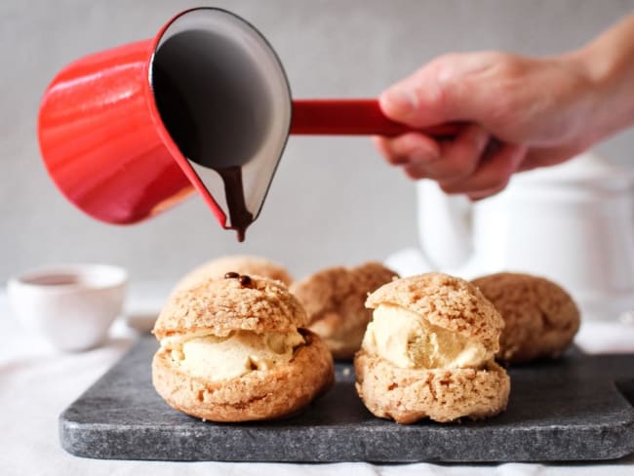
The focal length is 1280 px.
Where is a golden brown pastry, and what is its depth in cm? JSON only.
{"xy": [238, 351], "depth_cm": 55.9}
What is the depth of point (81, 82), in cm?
59.5
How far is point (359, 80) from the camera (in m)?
0.949
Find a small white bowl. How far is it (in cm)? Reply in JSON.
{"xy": [69, 302], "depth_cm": 72.5}
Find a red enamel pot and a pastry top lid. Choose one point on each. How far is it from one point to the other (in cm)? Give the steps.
Red enamel pot: pixel (184, 119), depth ≈ 61.8 cm
Pastry top lid: pixel (231, 308), depth ≈ 55.8 cm
Gap in the image plane ≈ 9.2 cm
Depth gap = 61.8 - 55.8 = 6.0 cm
Total distance = √(gap in the image plane² + depth gap²) = √(9.2² + 6.0²) = 11.0 cm
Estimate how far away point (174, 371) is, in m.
0.563
